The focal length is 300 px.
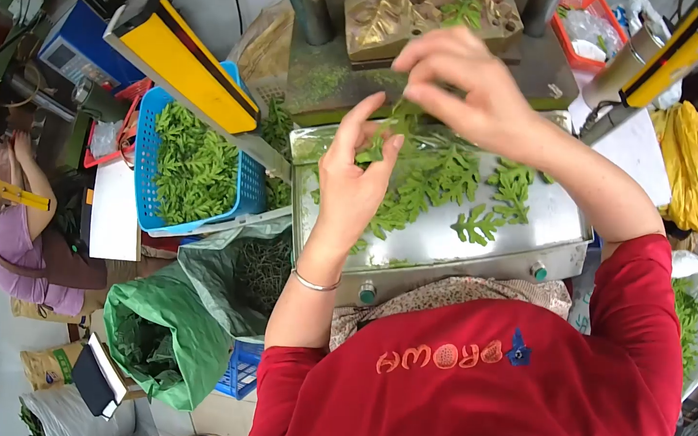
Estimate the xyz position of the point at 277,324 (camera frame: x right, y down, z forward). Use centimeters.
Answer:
(-8.8, 12.9, 33.7)

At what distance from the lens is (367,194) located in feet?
0.850

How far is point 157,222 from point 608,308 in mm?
804

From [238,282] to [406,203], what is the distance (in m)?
0.629

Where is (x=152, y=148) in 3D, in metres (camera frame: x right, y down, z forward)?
(-0.498, -0.161, 0.612)

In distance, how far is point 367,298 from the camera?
467mm

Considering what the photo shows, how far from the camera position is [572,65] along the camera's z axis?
0.414 m

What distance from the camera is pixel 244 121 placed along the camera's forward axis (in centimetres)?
28.1

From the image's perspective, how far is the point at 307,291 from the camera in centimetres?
31.0

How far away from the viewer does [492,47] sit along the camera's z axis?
0.352 metres

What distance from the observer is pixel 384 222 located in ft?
1.491

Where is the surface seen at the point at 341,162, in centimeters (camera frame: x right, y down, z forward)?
(-0.6, -4.7, 24.7)

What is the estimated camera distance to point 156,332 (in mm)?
656

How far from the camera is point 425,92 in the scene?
201 millimetres
